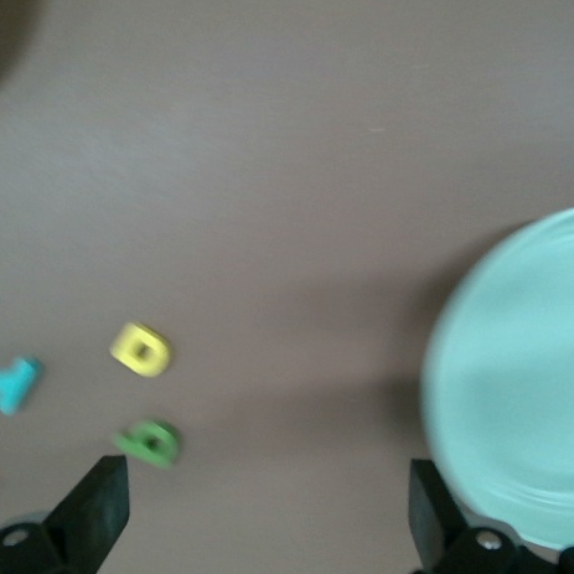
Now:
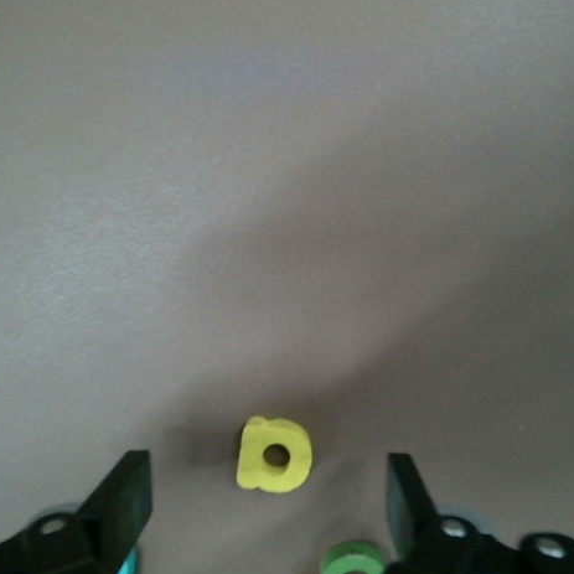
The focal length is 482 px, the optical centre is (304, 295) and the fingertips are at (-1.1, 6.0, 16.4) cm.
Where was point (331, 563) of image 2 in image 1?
[143, 426]
